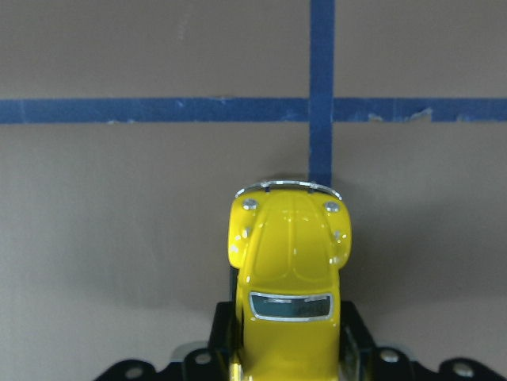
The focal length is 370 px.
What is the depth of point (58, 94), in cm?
15.1
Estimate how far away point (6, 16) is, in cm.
14.6
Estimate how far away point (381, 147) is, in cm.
15.7
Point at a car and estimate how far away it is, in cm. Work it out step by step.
Pixel: (291, 238)
Edge pixels: (237, 280), (338, 280)
Apparent span = 338 - 237 = 101 px
True span: about 3.6 cm
Distance from the camera = focal length * true span / apparent span = 370 * 3.6 / 101 = 13.2 cm
